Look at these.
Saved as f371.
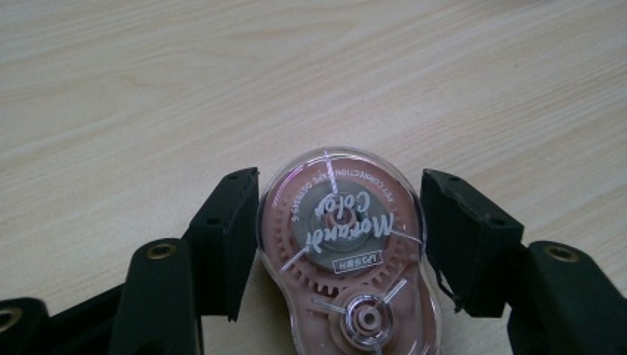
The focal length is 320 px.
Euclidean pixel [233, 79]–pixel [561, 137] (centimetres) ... 15.0
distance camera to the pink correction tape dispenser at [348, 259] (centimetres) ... 8.1
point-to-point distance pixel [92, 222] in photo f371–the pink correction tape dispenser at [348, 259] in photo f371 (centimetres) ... 10.2
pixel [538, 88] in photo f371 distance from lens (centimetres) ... 15.0
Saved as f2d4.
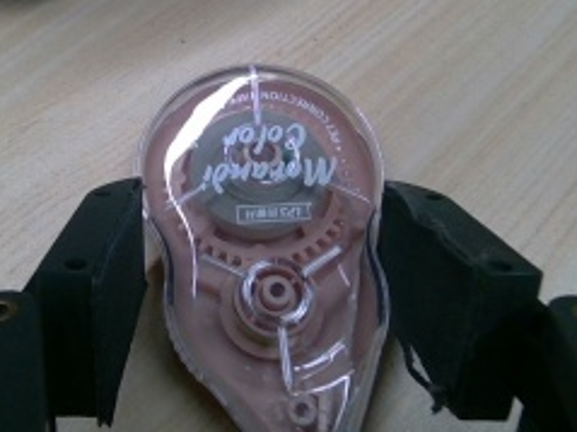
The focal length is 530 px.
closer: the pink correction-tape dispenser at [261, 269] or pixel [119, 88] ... pink correction-tape dispenser at [261, 269]
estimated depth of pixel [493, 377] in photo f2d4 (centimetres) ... 7.6
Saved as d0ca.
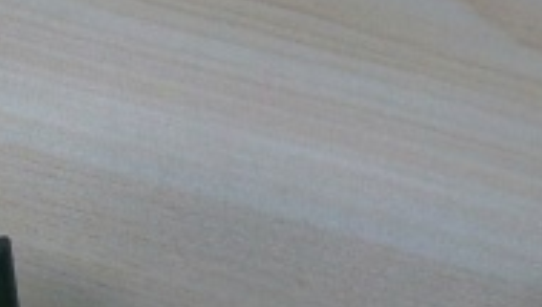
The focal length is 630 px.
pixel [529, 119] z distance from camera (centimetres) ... 12.3
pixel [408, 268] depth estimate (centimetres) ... 10.6
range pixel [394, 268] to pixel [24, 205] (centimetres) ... 6.7
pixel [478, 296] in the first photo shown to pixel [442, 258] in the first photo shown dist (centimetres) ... 1.4
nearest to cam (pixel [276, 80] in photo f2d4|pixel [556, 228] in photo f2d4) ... pixel [276, 80] in photo f2d4
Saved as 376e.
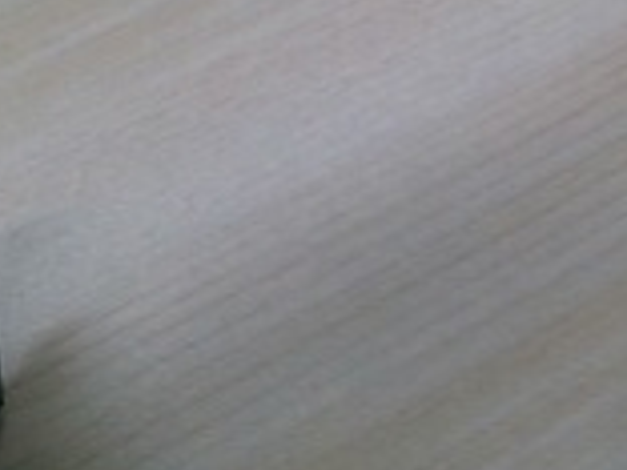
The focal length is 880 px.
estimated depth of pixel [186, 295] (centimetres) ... 10.5
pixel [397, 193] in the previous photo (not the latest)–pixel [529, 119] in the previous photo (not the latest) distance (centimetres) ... 3.2
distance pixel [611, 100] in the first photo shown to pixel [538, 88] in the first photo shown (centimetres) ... 3.1
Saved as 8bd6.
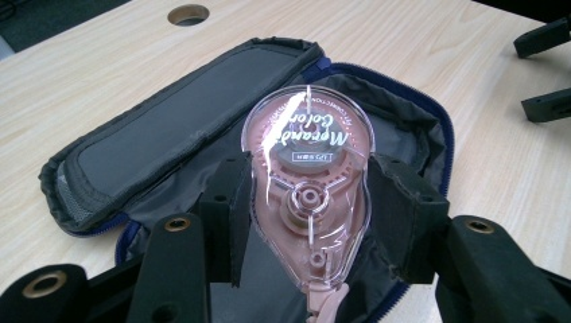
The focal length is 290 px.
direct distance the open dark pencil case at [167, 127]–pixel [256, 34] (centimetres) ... 17.8
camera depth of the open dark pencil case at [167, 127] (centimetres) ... 20.6
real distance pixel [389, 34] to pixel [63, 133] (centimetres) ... 33.9
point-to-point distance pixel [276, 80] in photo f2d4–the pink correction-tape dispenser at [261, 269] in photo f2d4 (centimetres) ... 3.6
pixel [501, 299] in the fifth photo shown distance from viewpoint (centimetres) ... 4.8
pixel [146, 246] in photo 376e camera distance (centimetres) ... 10.7
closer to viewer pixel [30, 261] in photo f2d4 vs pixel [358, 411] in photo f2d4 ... pixel [358, 411] in photo f2d4
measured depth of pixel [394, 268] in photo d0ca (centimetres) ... 10.6
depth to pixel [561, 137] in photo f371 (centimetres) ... 13.6
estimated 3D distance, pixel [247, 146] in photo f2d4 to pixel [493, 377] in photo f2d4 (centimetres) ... 5.2
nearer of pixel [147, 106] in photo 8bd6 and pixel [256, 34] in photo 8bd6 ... pixel [147, 106] in photo 8bd6
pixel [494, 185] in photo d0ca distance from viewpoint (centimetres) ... 11.5
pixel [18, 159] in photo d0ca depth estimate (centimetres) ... 11.6
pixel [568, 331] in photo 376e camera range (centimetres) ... 10.2
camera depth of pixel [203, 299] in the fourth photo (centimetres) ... 10.4
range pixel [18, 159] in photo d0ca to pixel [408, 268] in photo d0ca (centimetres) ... 7.4
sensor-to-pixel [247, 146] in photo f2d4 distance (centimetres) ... 9.3
